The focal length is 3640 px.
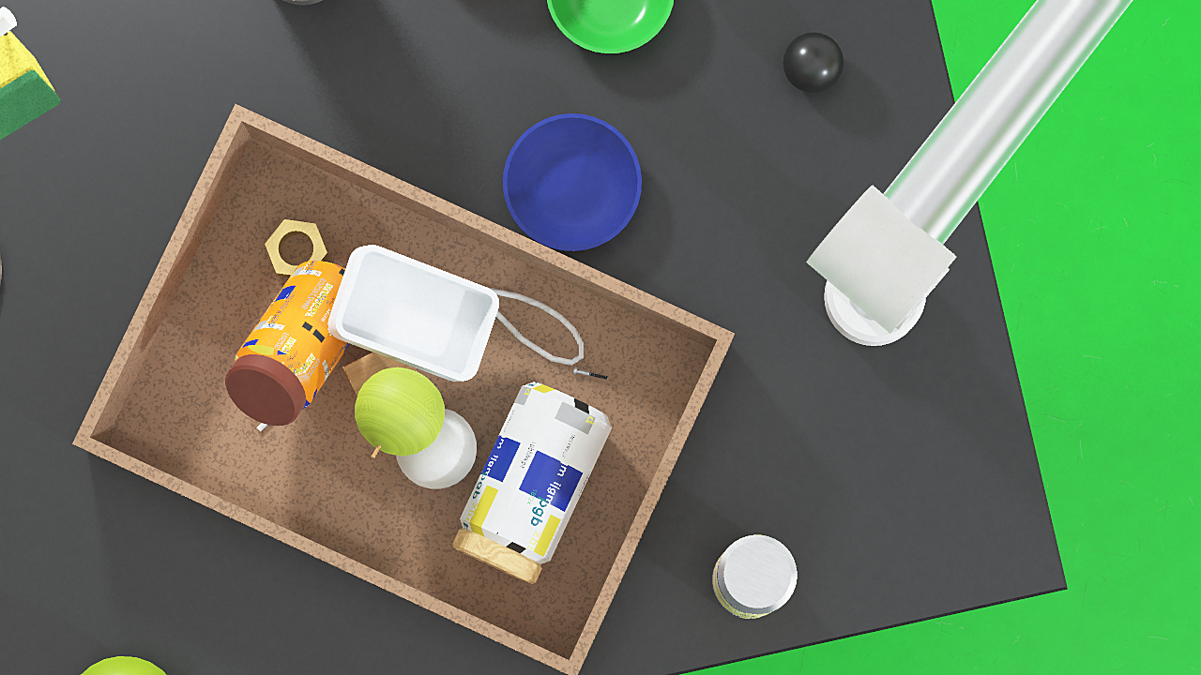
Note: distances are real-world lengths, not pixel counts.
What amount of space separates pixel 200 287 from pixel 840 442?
466 millimetres

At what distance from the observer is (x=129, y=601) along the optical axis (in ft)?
8.384

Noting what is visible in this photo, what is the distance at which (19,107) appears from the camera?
7.112ft

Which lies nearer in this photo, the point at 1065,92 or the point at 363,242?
the point at 363,242

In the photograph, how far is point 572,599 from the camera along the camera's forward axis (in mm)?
2553

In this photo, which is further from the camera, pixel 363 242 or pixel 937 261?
pixel 363 242

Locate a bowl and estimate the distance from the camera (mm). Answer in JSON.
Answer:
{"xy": [571, 182], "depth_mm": 2582}

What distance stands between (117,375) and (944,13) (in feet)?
3.754

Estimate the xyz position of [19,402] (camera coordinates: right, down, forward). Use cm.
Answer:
(-41.1, 4.6, 256.9)

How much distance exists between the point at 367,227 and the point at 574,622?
0.316 meters

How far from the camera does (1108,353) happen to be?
3347 millimetres

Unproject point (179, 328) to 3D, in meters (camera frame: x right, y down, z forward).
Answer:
(-0.298, -0.006, 2.572)

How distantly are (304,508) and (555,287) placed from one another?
0.236 metres

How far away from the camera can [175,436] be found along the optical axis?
2.564 m

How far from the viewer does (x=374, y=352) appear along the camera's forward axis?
2525 mm

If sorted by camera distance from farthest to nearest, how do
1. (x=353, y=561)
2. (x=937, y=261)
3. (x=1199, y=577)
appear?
1. (x=1199, y=577)
2. (x=353, y=561)
3. (x=937, y=261)

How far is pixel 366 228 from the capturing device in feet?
8.462

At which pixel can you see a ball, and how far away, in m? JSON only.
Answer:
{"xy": [813, 62], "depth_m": 2.552}

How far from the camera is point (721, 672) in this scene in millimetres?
3317
